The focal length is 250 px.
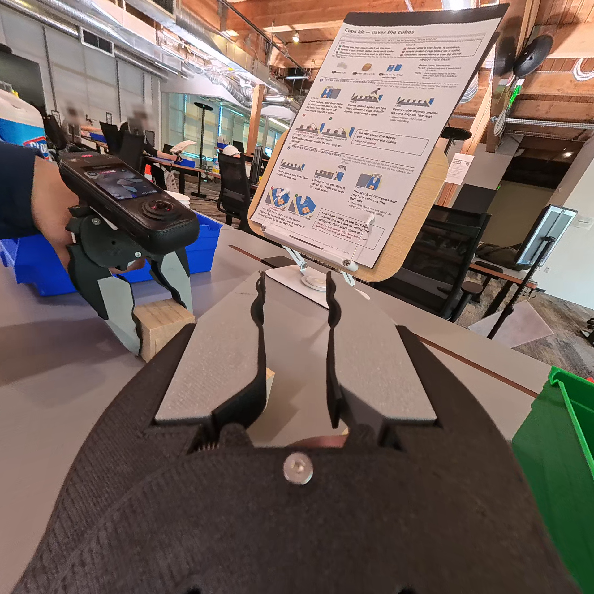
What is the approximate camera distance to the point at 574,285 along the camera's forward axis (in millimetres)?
4944

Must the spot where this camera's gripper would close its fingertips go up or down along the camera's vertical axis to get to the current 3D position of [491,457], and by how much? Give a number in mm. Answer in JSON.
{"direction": "down", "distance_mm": 50}

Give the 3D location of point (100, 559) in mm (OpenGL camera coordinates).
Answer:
(-31, -41, -39)

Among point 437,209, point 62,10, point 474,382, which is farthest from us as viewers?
point 62,10

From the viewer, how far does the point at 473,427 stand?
2.41 inches

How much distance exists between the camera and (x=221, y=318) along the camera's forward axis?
0.315 feet

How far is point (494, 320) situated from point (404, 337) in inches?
94.78

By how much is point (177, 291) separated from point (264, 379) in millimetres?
252

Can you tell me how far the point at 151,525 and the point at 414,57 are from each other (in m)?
0.647

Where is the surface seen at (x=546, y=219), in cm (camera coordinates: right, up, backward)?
(127.6, 39.8, -127.3)

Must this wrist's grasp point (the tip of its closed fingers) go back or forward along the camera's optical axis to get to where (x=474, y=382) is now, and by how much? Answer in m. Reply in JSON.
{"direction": "forward", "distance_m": 0.238}

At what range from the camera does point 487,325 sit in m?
2.003

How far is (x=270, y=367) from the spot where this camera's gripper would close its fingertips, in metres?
0.196

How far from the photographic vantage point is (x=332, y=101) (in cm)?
48.5

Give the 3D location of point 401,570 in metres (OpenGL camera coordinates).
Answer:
(0.016, -0.042, -0.038)

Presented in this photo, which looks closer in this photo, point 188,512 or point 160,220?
point 188,512

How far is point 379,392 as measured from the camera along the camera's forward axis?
0.228 feet

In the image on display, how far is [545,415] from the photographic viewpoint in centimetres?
24.3

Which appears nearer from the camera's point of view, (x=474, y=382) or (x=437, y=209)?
(x=474, y=382)

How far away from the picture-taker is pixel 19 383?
0.737 feet

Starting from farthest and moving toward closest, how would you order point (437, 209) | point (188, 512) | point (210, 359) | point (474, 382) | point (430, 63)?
point (437, 209), point (430, 63), point (474, 382), point (210, 359), point (188, 512)

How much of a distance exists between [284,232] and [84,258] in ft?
1.092

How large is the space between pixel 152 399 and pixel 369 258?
0.392 metres

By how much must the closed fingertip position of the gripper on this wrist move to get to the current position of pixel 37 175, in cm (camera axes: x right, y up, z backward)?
(-22.0, 8.9, -6.0)

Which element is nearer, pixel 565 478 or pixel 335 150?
pixel 565 478

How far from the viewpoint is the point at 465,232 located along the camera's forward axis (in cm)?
122.1

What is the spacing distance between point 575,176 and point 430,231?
614.3 cm
